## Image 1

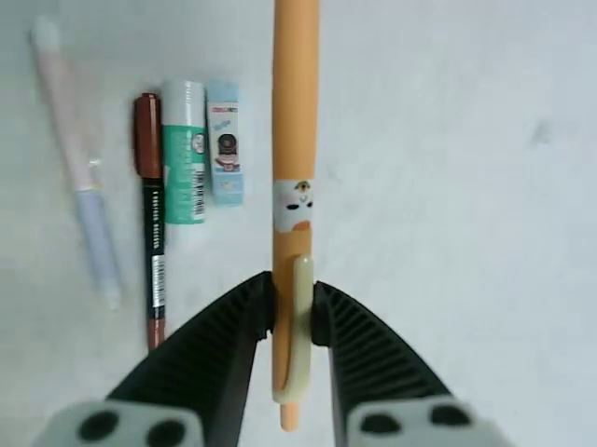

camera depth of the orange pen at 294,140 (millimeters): 110
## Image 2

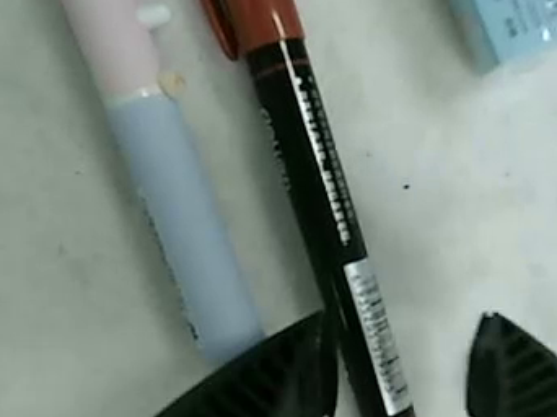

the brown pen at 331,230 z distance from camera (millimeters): 139
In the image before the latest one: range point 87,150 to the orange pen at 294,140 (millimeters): 149
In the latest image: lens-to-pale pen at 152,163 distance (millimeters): 142
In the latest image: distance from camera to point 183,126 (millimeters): 145
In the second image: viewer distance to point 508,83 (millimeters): 147
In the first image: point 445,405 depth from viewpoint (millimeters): 77
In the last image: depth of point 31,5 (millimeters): 150
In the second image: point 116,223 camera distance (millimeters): 152
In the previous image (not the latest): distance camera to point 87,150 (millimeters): 212
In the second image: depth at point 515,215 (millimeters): 149
